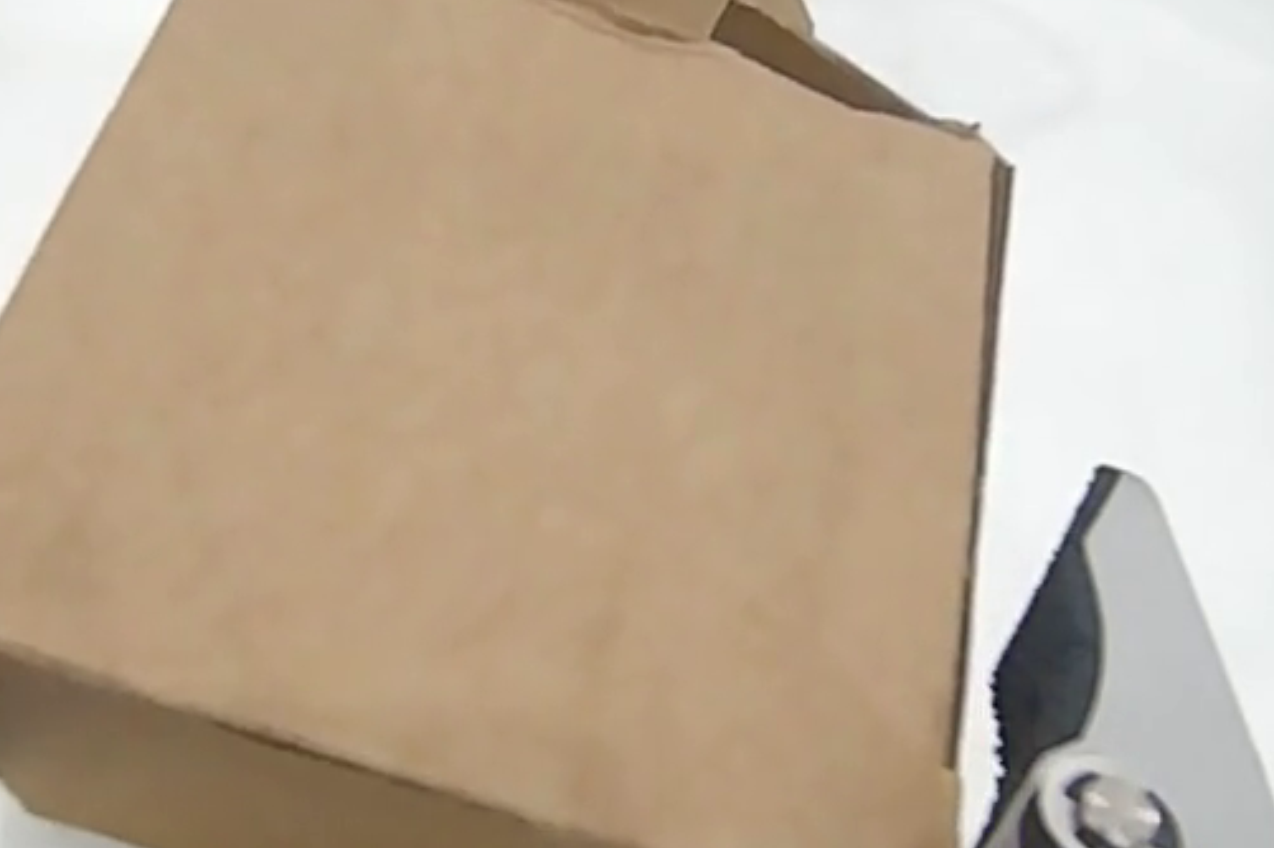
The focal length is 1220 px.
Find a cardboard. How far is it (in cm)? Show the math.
Pixel: (447, 486)
Edges: (29, 265), (970, 565)
Apparent size = √((970 − 29)² + (565 − 265)²) = 988 px
True size ≈ 8.0 cm
Distance = focal length × true size / apparent size = 1220 × 8.0 / 988 = 9.9 cm
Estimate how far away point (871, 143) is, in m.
0.12
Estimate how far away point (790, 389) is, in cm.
10.4
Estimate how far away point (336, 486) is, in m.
0.09
